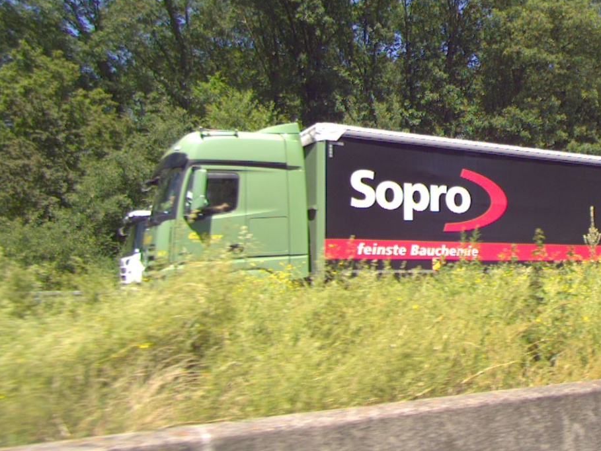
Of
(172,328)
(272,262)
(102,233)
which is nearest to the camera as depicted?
(172,328)

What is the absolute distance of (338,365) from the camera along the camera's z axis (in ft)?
9.44

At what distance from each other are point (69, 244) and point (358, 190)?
609 inches

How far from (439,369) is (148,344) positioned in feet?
4.76

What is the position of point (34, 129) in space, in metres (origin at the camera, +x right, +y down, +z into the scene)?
(-11.45, -4.06, 32.13)

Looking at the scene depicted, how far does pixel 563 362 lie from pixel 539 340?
365mm

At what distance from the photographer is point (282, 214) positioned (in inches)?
477

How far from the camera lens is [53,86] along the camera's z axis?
3694 cm

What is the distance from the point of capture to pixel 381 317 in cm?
385

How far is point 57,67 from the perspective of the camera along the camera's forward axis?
117 ft

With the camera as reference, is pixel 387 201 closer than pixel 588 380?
No

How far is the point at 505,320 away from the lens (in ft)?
12.3

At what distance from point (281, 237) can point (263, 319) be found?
818 cm

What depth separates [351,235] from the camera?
12.5 meters

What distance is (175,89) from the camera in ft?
157

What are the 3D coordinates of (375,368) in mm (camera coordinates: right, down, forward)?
(320, 581, 2747)

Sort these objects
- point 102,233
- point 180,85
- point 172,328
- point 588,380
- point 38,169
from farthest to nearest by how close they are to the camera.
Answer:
1. point 180,85
2. point 38,169
3. point 102,233
4. point 172,328
5. point 588,380

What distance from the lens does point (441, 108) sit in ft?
175

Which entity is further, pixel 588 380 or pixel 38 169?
pixel 38 169

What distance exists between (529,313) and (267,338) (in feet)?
5.01

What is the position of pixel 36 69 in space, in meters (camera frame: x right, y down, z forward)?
(-12.81, -7.47, 36.33)

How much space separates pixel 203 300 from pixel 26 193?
30552mm

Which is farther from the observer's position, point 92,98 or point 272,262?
point 92,98
